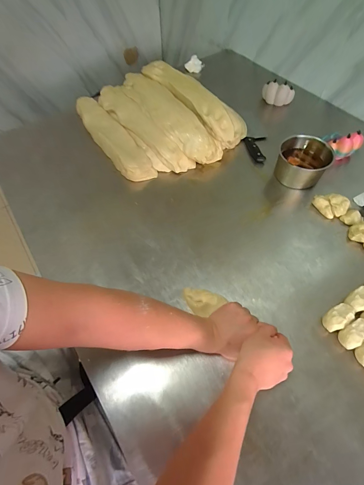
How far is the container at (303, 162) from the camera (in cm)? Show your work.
Endpoints: (276, 161), (333, 161)
True size ≈ 18.2 cm
Apparent size = 333 - 276 = 57 px
Focal length ≈ 260 px
Depth = focal length * true size / apparent size = 260 * 18.2 / 57 = 83.0 cm
